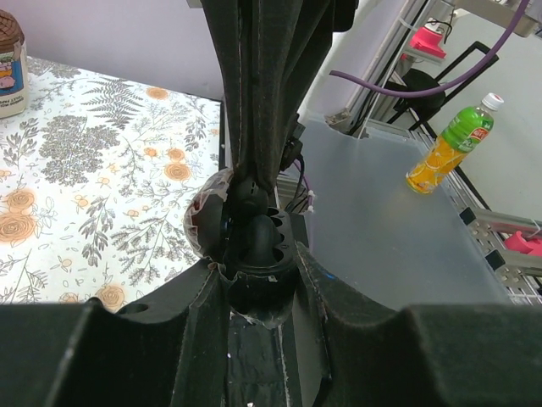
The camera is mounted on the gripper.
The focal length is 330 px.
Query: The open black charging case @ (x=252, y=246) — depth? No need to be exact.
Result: 11 cm
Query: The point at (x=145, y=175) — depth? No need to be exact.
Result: 49 cm
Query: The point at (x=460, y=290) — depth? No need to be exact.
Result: 54 cm
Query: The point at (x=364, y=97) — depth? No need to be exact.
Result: 73 cm
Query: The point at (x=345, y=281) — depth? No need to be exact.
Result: 48 cm
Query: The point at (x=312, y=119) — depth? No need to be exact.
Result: 77 cm
